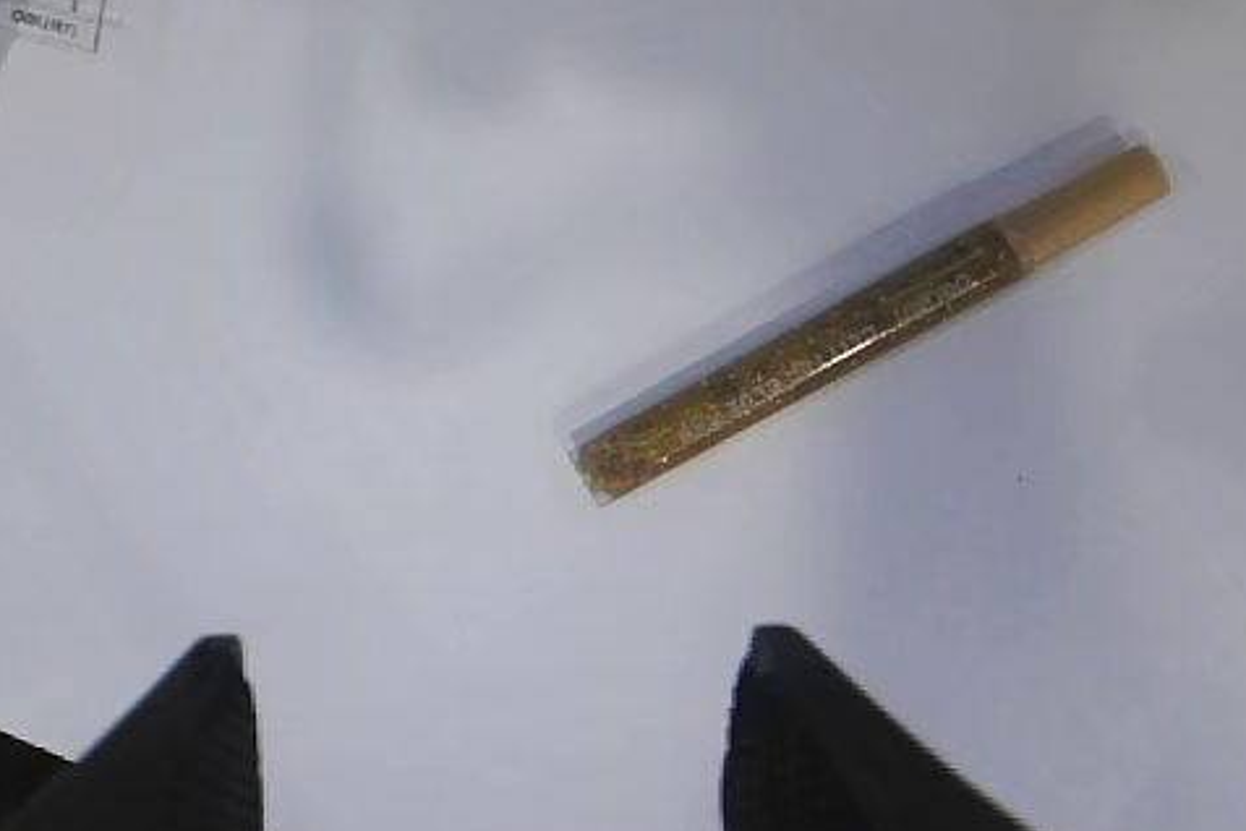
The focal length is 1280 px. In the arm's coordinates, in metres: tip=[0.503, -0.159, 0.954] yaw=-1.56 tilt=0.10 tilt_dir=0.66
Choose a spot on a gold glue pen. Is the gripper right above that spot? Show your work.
Gold glue pen: at (946, 283)
Where the gripper would land: (517, 261)
Error right in the image ≈ 0.087 m
Error up in the image ≈ -0.001 m
Image right, in the arm's axes = (cos(yaw), sin(yaw)) = (cos(-1.56), sin(-1.56)) = (0.011, -1.000)
Image up, in the arm's axes = (-sin(yaw), cos(yaw)) = (1.000, 0.011)
Move = error right × image right + error up × image up = 0.087 × (0.011, -1.000) + (-0.001) × (1.000, 0.011) = (0.000, -0.087) m
Target = tip + move = (0.503, -0.159) + (0.000, -0.087) = (0.503, -0.246) m
Length of the move = √(0.000² + (-0.087)²) = 0.087 m
Lined up (within 0.02 m)? 0.087 ≥ 0.02, so no
